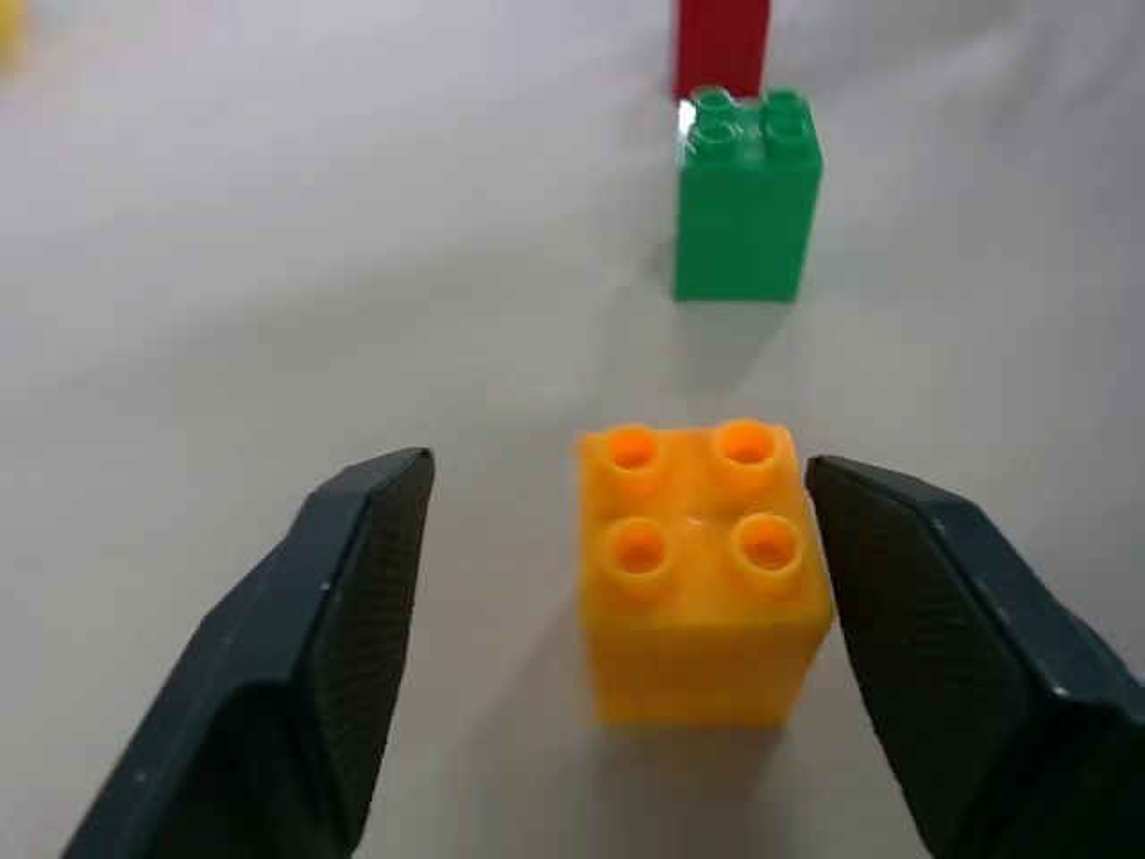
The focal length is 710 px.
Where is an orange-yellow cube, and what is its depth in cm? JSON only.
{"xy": [703, 568], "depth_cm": 9.2}
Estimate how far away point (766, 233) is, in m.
0.167
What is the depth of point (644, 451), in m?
0.104
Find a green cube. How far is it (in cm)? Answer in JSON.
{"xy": [745, 192], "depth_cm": 16.1}
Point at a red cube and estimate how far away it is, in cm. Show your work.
Location: (721, 40)
Opposite edges: (673, 51), (764, 51)
Size in pixels = 764 − 673 = 91 px
Physical size ≈ 2.9 cm
Distance = focal length × physical size / size in pixels = 710 × 2.9 / 91 = 22.6 cm
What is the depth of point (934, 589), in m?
0.072
